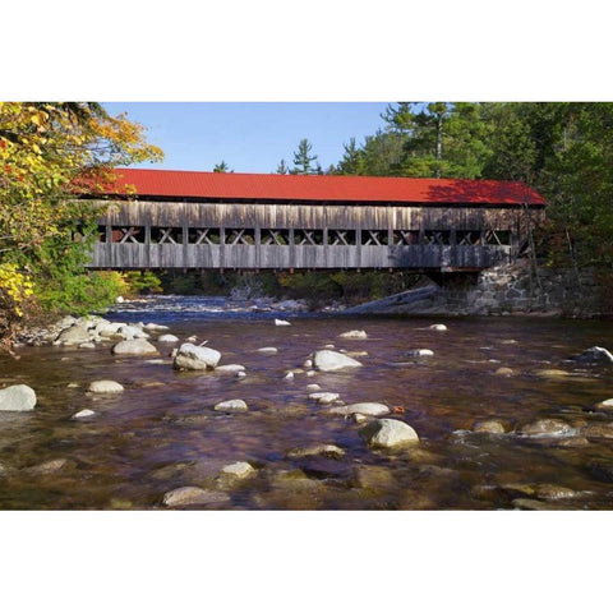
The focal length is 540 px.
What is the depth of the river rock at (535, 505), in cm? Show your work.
Endpoints: (511, 504), (553, 506)
Actual size ≈ 28.8 cm
Size in the image = √((553 - 511)² + (506 - 504)²) = 42 px
Depth = focal length × actual size / size in the image = 540 × 28.8 / 42 = 370.3 cm
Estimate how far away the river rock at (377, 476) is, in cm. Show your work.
Endpoints: (354, 477), (394, 477)
Actual size ≈ 30.7 cm
Size in the image = 394 - 354 = 40 px
Depth = focal length × actual size / size in the image = 540 × 30.7 / 40 = 414.4 cm
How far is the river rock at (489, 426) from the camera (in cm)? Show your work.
Endpoints: (472, 427), (505, 429)
Actual size ≈ 34.0 cm
Size in the image = √((505 - 472)² + (429 - 427)²) = 33 px
Depth = focal length × actual size / size in the image = 540 × 34.0 / 33 = 556.4 cm
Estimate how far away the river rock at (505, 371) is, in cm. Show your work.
Endpoints: (495, 370), (514, 373)
Actual size ≈ 30.9 cm
Size in the image = √((514 - 495)² + (373 - 370)²) = 19 px
Depth = focal length × actual size / size in the image = 540 × 30.9 / 19 = 878.2 cm
